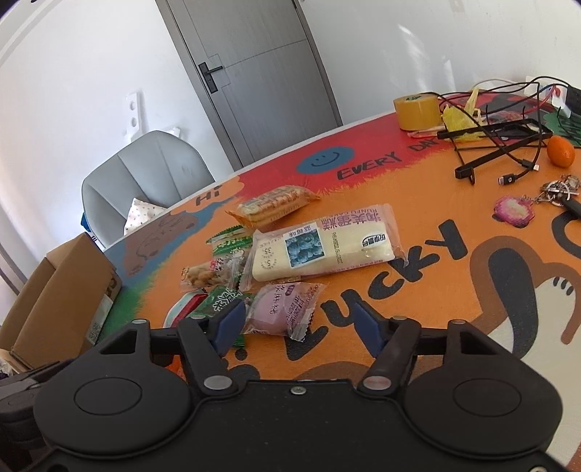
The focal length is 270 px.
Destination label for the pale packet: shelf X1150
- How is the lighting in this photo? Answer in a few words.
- Bright and even, indoors
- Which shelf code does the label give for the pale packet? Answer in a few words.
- Shelf X1150
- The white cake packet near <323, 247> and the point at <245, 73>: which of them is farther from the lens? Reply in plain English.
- As for the white cake packet near <323, 247> and the point at <245, 73>, the farther away is the point at <245, 73>.
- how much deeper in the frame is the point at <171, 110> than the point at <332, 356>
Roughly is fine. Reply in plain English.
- The point at <171, 110> sits deeper in the scene than the point at <332, 356>, by 136 cm.
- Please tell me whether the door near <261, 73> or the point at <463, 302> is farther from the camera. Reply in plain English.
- Of the door near <261, 73> and the point at <463, 302>, the more remote from the camera is the door near <261, 73>.
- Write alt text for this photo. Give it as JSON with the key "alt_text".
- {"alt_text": "Several wrapped packets on a colourful patterned table, with black gripper parts in the foreground and a grey door behind."}
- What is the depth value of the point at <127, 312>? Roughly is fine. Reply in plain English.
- The point at <127, 312> is at a depth of 28 cm.
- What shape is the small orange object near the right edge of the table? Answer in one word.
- Round
